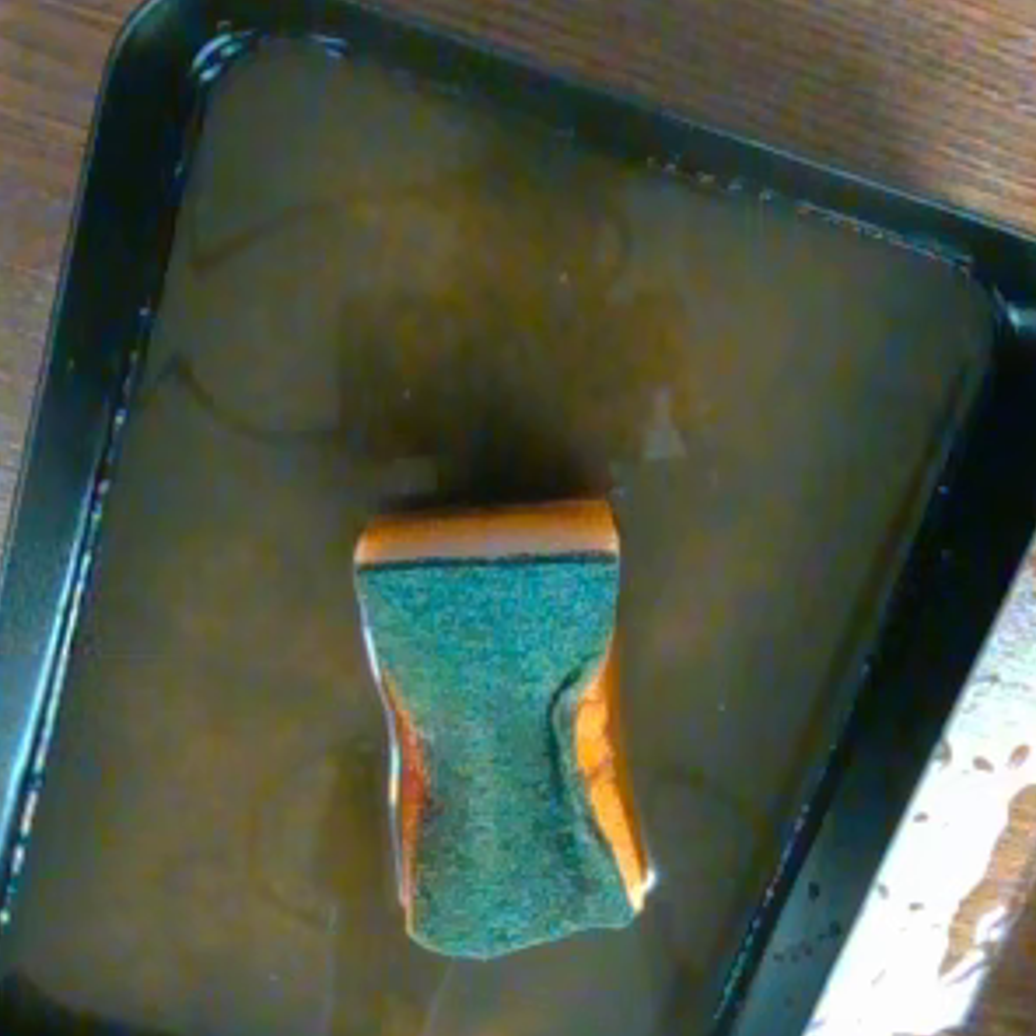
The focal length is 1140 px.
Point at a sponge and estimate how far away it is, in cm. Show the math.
Pixel: (498, 712)
Edge pixels: (389, 742), (612, 720)
Size in pixels = sqrt((612 - 389)**2 + (742 - 720)**2) = 224 px
Actual size ~ 4.9 cm
Distance = focal length * actual size / size in pixels = 1140 * 4.9 / 224 = 24.9 cm
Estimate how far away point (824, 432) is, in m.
0.25
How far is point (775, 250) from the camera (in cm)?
24.2
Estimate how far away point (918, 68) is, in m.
0.24
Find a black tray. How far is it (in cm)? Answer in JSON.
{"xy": [78, 502], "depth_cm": 24.7}
